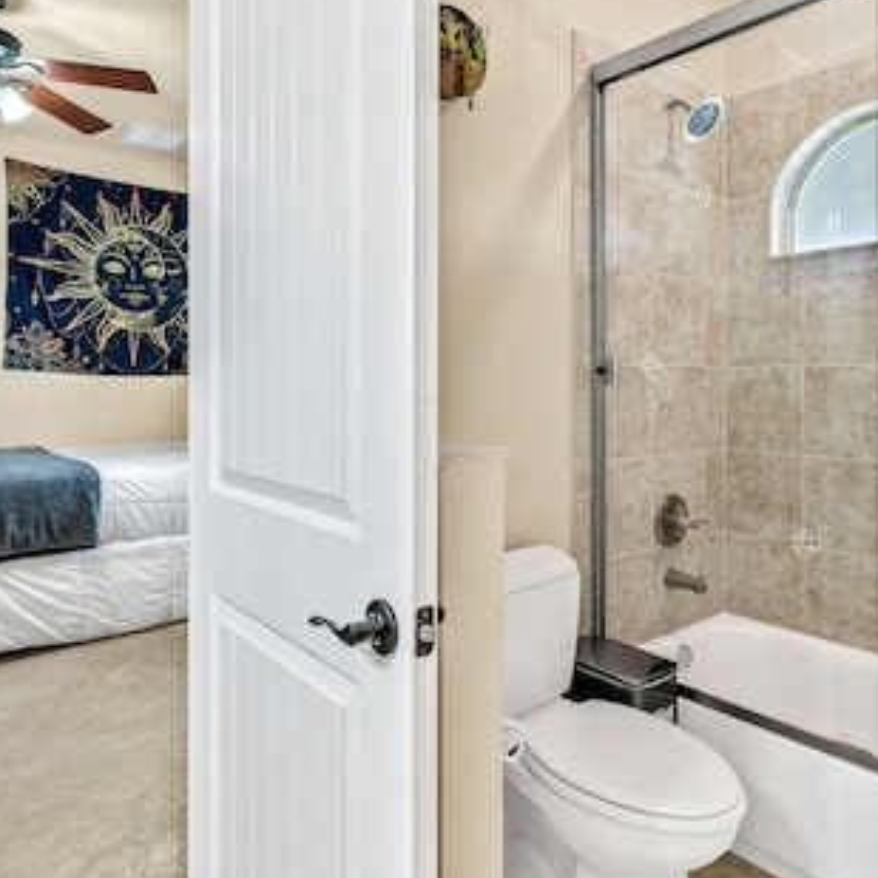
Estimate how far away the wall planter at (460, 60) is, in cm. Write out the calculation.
Edge pixels: (453, 5), (453, 102)
Real size ≈ 20.9 cm
Size in the image = 102 - 5 = 97 px
Focal length ≈ 730 px
Depth = focal length · real size / size in the image = 730 · 20.9 / 97 = 157.3 cm
